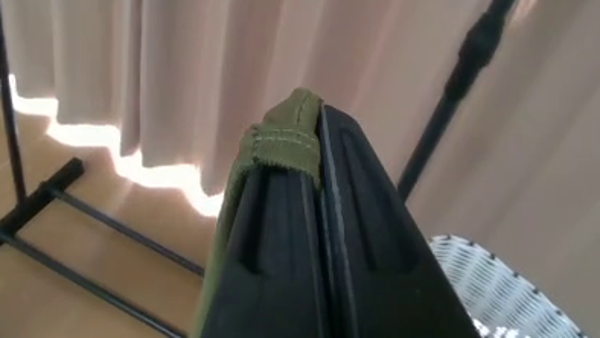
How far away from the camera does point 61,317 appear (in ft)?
3.245

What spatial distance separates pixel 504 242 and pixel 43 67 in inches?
45.54

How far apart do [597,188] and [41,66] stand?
1247mm

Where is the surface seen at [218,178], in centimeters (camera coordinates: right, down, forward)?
(-20.3, 2.5, 121.1)

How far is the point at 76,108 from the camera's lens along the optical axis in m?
1.169

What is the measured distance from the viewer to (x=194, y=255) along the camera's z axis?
45.22 inches

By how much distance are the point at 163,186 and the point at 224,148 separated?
23.1cm

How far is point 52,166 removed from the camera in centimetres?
121.4

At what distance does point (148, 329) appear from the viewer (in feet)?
3.319

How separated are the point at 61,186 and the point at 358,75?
0.769 meters

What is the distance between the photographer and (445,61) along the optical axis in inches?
34.39

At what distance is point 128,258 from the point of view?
1104mm

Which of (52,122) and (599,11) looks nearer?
(599,11)

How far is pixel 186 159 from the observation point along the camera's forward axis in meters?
1.232

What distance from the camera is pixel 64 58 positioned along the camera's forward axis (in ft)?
3.467

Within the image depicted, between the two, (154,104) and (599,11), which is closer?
(599,11)

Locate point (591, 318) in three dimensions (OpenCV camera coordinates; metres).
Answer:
(0.676, 0.348, 1.195)

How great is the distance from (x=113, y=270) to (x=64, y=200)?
0.227m

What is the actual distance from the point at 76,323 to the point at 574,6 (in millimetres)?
1066

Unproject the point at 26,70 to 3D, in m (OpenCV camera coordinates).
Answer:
(-0.681, -0.243, 1.172)

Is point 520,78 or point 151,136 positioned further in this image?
point 151,136
